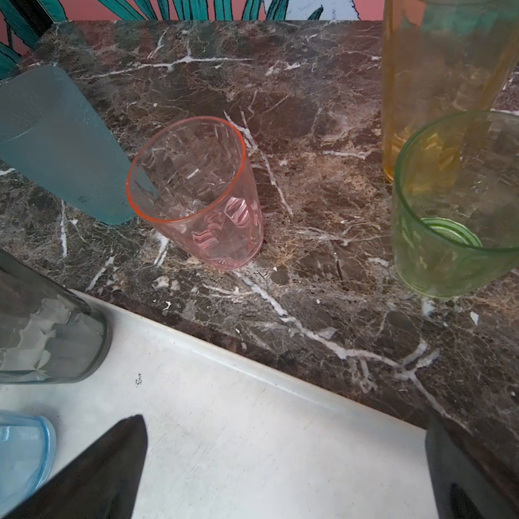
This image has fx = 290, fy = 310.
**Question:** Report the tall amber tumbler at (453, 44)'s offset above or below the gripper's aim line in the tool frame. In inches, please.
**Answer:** 4.6 in up.

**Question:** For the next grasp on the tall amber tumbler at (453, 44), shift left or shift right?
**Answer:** Right.

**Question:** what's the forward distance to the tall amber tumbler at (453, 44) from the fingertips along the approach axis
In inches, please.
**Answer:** Approx. 4.5 in.

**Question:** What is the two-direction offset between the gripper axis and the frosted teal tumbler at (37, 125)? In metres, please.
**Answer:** 0.168 m to the left and 0.080 m up.

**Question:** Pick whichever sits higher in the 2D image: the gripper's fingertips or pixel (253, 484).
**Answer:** The gripper's fingertips.

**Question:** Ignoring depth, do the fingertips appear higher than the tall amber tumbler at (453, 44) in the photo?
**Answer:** No.

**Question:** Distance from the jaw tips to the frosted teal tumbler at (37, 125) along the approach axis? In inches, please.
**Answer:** Approx. 6.4 in.

